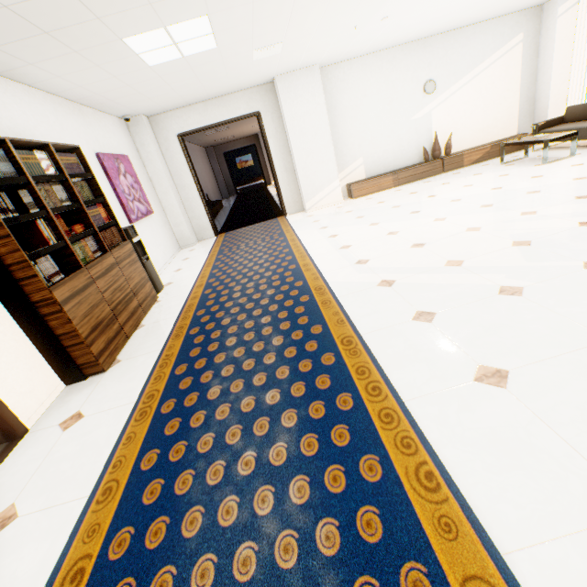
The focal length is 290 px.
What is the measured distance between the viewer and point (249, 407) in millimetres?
1998

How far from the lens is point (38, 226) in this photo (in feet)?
8.86

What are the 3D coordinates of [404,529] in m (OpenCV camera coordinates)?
(0.45, 0.95, 1.18)

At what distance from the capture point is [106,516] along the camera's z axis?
1.56 m

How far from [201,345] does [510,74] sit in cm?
976

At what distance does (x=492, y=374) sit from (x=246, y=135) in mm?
18129

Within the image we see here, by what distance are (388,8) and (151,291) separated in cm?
559

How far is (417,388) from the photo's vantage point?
5.89ft

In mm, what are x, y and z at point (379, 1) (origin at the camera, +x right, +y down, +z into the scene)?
(1203, -4098, 4117)

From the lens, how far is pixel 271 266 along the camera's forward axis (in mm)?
4523

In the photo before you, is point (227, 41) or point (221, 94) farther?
point (221, 94)

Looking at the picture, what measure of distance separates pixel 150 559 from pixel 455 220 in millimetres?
4767

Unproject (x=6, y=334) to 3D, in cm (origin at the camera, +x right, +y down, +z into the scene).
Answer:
(-243, 35, 249)

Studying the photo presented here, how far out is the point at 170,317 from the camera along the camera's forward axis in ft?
12.4

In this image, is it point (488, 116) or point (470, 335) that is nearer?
point (470, 335)

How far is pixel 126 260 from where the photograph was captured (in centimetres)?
391

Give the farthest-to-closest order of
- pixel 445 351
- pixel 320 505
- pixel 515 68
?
pixel 515 68, pixel 445 351, pixel 320 505

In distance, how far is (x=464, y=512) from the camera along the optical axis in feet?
3.89

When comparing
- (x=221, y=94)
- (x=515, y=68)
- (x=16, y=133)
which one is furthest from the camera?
(x=515, y=68)

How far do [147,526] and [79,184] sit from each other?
12.1 ft

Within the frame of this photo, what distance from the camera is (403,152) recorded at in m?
7.74

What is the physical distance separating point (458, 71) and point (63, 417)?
9.94m

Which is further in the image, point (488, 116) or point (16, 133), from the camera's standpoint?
point (488, 116)
